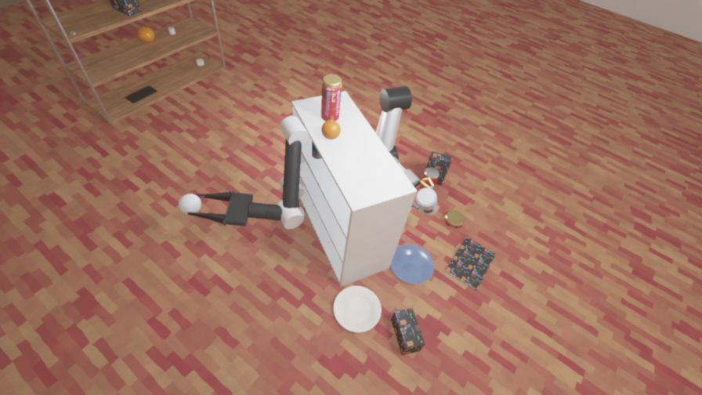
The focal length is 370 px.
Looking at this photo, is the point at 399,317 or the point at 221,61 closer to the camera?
the point at 399,317

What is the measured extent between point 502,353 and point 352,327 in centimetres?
52.4

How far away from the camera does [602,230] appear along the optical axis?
165.7 cm

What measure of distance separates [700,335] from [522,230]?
70.6 centimetres

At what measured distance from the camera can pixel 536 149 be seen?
1968 mm

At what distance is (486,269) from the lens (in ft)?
4.780

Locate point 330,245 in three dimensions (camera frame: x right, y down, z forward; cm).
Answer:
(-8.2, 19.0, 145.9)

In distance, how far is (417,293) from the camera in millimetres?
1379

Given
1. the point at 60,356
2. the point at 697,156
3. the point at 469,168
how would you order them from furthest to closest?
the point at 697,156 → the point at 469,168 → the point at 60,356

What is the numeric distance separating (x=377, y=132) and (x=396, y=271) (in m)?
0.592

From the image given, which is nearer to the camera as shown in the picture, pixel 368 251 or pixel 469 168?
pixel 368 251

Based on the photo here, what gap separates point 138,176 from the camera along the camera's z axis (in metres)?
1.602

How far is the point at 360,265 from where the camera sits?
130.0 centimetres

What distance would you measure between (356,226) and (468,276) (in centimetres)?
60.5

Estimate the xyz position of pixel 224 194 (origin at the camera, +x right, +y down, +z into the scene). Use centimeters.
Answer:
(-41.7, -0.9, 121.8)

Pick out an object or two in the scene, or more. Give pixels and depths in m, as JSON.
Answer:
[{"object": "ball", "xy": [189, 203], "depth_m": 1.169}, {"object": "plate", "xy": [357, 309], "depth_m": 1.314}, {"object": "book", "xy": [470, 263], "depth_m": 1.466}, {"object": "can", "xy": [454, 219], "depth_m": 1.573}]

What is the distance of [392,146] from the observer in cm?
147.1

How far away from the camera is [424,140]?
6.323 ft
